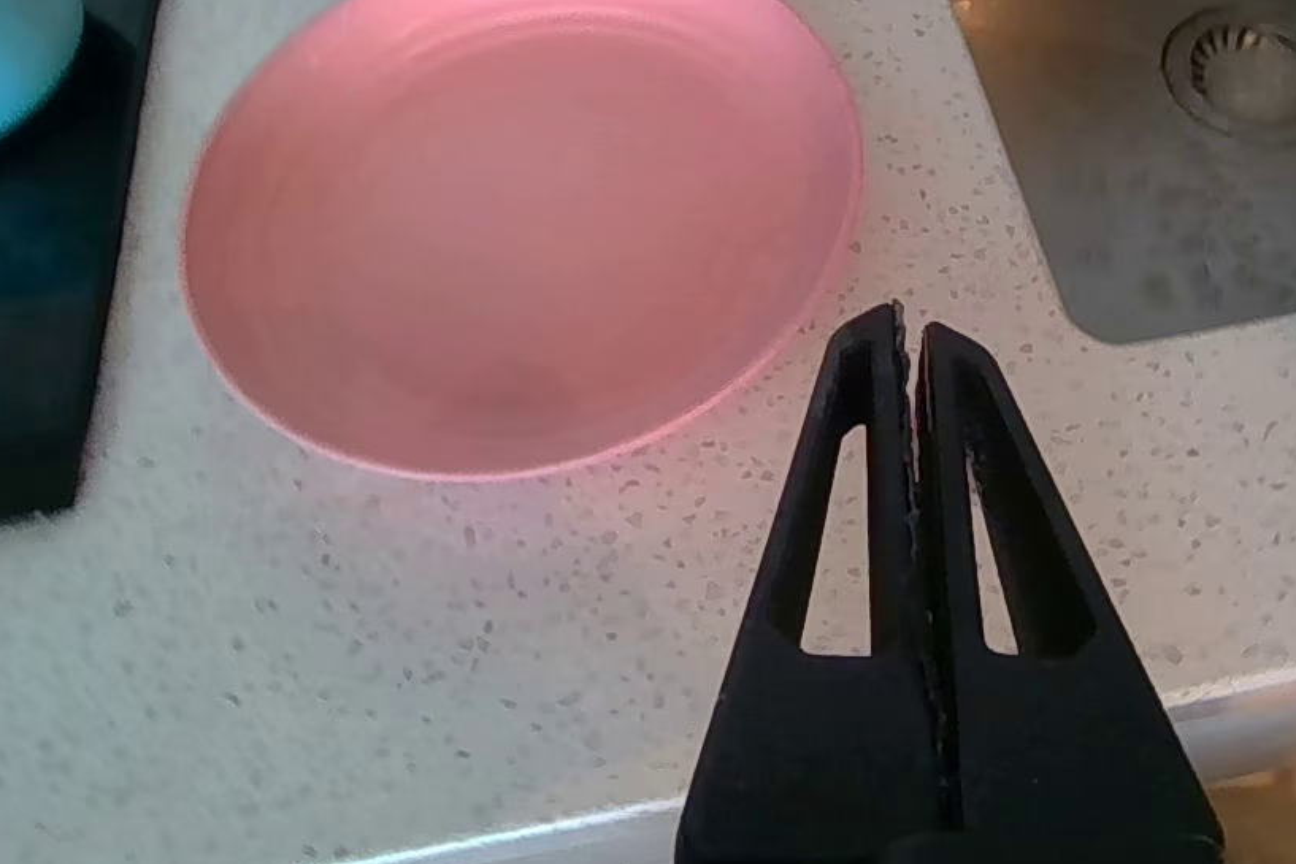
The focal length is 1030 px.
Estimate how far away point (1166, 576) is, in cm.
27.6
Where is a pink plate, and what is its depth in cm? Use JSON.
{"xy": [517, 195], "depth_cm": 34.6}
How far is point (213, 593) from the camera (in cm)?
28.3
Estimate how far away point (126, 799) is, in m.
0.257
